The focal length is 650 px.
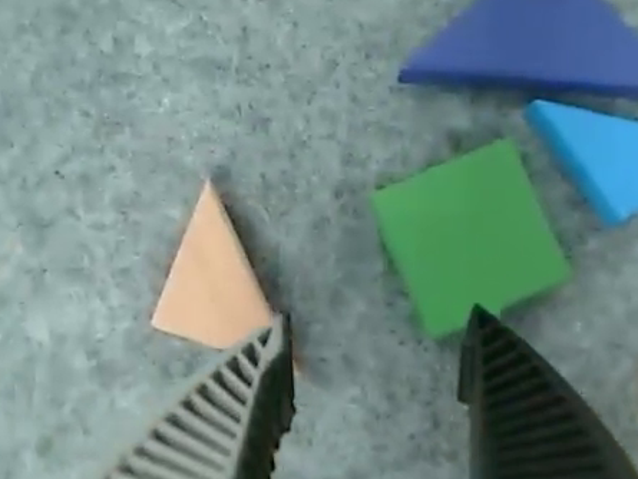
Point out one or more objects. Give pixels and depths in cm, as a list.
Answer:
- tan triangle (208, 278): 14.2 cm

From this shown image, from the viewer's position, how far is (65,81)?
15.5cm

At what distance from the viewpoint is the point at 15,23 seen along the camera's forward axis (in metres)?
0.16

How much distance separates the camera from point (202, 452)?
0.296 ft

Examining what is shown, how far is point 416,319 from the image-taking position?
15.2cm

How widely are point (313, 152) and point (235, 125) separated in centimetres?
1.9

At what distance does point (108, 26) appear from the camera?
0.16m

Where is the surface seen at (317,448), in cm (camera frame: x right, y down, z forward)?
(0.0, 4.8, 14.9)

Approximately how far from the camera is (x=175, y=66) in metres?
0.16

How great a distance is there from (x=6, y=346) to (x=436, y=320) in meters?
0.10

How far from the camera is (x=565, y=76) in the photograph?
0.15m

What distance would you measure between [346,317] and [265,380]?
1.86 inches

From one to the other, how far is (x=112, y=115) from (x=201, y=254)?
4.1cm

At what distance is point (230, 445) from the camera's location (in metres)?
0.09

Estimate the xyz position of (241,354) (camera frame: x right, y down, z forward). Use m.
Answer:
(-0.013, 0.020, 0.112)
